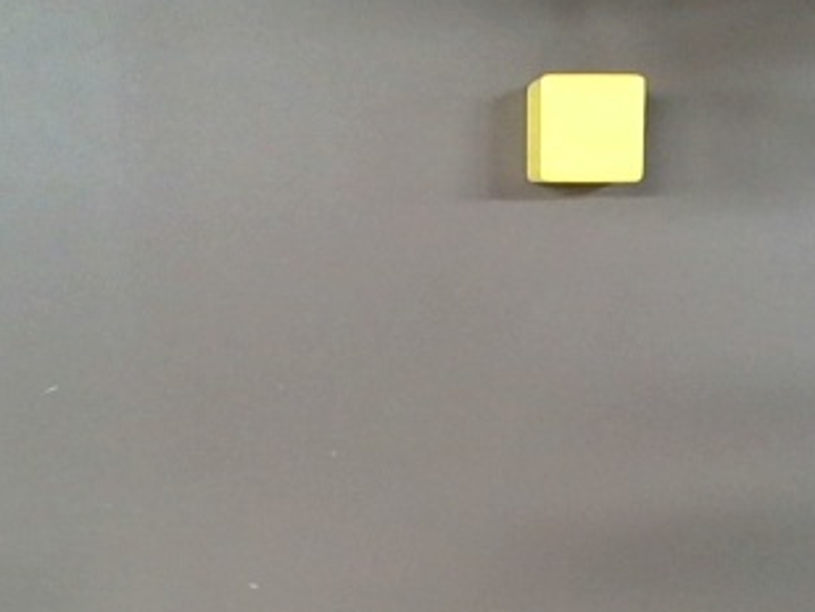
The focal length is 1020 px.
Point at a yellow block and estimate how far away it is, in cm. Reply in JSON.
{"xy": [584, 114], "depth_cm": 47.5}
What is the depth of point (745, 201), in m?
0.540
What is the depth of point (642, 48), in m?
0.523
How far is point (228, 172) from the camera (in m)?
0.527
